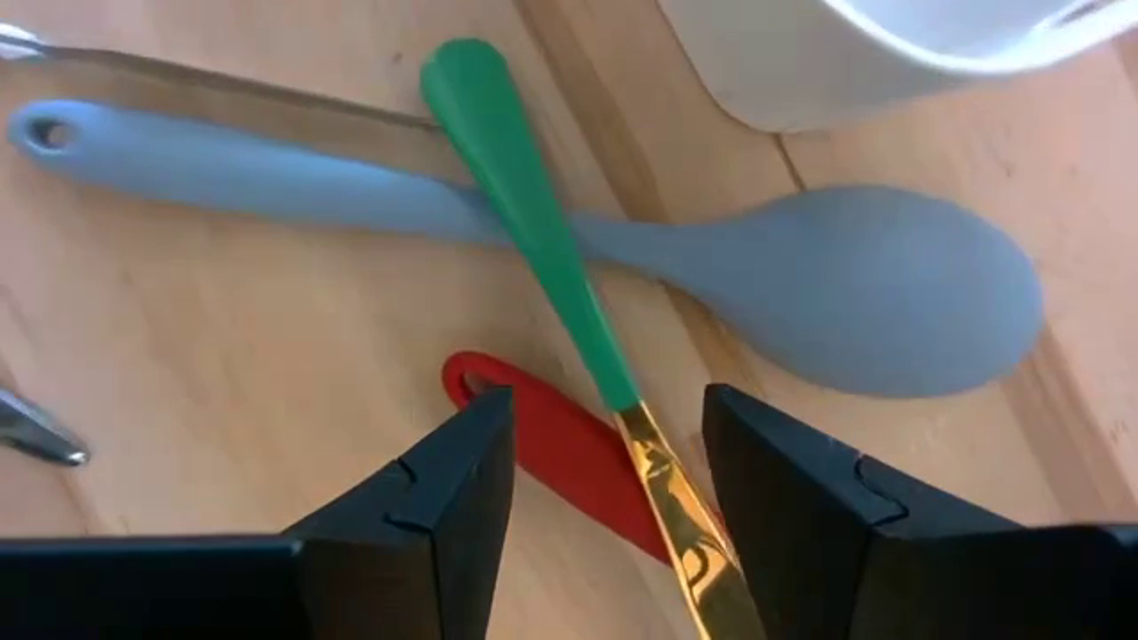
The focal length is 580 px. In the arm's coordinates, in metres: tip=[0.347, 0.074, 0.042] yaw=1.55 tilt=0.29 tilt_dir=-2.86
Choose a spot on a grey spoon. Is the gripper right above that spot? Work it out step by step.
Grey spoon: at (866, 283)
Where the gripper would land: (622, 375)
Gap right in the image ≈ 0.065 m
Gap up in the image ≈ 0.023 m
Image right, in the arm's axes = (cos(yaw), sin(yaw)) = (cos(1.55), sin(1.55)) = (0.021, 1.000)
Image up, in the arm's axes = (-sin(yaw), cos(yaw)) = (-1.000, 0.021)
Move = gap right * image right + gap up * image up = 0.065 * (0.021, 1.000) + 0.023 * (-1.000, 0.021) = (-0.022, 0.065) m
Goal = tip + move = (0.347, 0.074) + (-0.022, 0.065) = (0.325, 0.139) m
Length of the move = sqrt((-0.022)^2 + 0.065^2) = 0.069 m
Lined up (within 0.02 m)? 0.069 >= 0.02, so no
